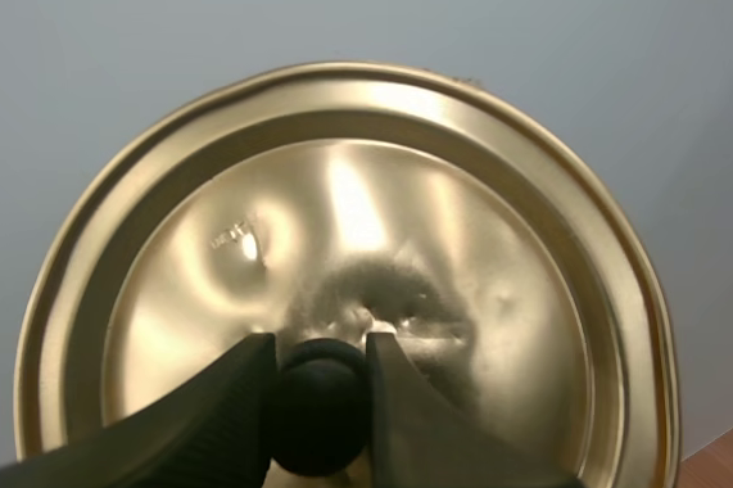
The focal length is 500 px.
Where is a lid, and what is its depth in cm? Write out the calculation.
Position in the image: (342, 200)
Opposite edges: (55, 241), (667, 321)
Span in pixels = sqrt((667 - 55)^2 + (321 - 241)^2) = 617 px
Real span ≈ 16.2 cm
Distance = focal length * real span / span in pixels = 500 * 16.2 / 617 = 13.1 cm
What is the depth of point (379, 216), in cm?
13.8
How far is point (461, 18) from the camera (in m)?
0.33
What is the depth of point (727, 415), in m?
0.58
